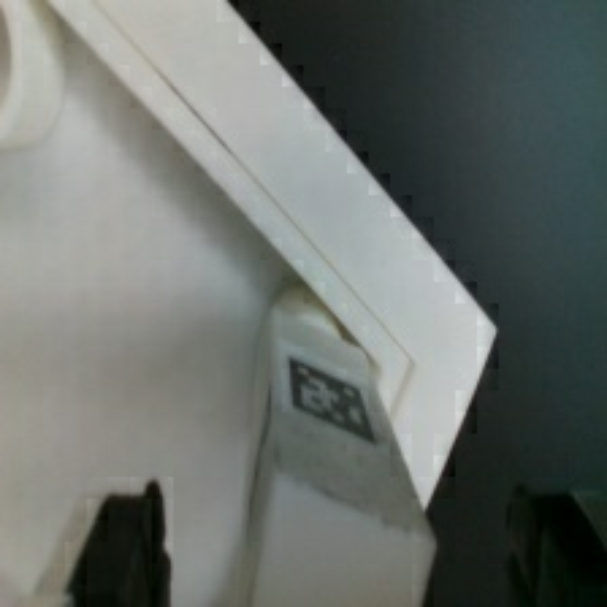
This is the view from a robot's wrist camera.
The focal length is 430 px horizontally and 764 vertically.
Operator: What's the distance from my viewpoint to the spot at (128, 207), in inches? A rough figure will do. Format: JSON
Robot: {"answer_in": 6}
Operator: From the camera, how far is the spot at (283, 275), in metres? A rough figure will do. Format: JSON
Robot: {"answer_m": 0.16}
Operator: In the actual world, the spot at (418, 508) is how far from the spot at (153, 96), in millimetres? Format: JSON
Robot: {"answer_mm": 95}
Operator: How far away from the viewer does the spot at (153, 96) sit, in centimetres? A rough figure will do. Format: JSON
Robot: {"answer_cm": 12}
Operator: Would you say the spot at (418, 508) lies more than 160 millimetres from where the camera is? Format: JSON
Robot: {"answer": false}
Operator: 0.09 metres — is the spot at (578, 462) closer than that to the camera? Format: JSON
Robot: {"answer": false}
